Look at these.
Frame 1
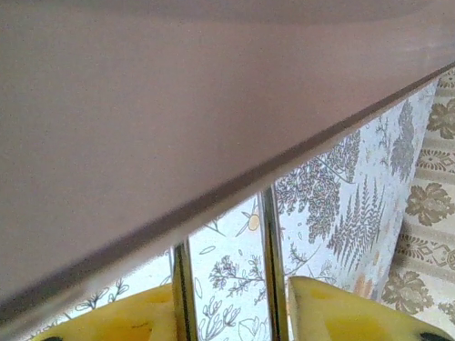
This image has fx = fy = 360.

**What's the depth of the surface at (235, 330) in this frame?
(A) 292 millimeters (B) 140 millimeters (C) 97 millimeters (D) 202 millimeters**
D

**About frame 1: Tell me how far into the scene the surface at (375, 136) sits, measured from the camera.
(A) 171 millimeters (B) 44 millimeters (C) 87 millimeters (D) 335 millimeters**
D

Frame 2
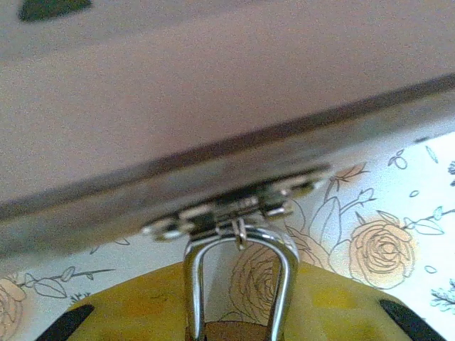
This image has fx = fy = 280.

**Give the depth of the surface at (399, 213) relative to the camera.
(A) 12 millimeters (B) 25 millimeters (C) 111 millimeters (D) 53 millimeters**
C

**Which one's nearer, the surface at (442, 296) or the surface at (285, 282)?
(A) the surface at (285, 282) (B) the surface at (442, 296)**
A

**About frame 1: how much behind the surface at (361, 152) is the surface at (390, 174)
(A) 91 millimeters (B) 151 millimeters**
A

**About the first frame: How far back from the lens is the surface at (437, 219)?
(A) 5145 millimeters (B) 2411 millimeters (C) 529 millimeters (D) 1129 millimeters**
C

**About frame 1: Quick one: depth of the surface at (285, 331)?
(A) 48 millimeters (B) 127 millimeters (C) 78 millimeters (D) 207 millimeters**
C

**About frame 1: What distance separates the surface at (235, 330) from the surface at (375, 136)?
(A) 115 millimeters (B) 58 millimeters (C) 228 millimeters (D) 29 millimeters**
C

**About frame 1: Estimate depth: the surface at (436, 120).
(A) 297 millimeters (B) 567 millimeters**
B

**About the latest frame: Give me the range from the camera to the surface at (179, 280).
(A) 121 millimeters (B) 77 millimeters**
B

